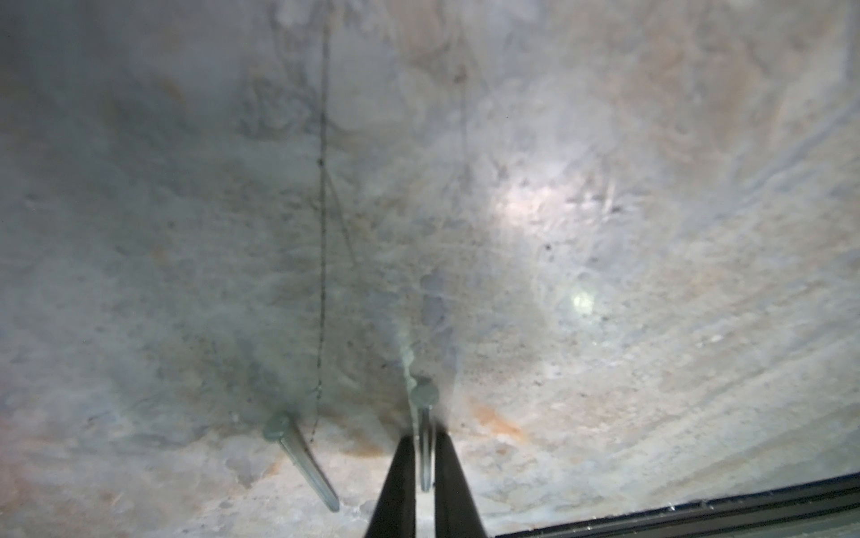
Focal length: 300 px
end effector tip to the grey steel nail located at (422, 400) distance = 2.4 cm
